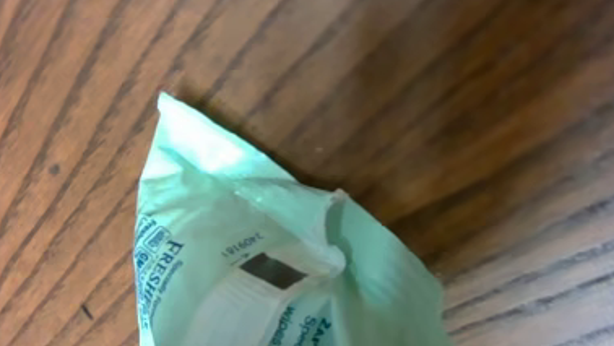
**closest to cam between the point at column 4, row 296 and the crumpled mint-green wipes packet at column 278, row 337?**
The crumpled mint-green wipes packet at column 278, row 337 is closest.

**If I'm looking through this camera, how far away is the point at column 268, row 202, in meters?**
Close to 0.10 m.

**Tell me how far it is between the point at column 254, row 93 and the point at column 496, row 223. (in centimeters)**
~5 cm

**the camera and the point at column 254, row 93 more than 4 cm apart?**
Yes.

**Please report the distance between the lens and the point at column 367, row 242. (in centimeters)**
Its depth is about 10 cm.

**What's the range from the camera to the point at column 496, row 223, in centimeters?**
I'd say 10 cm.

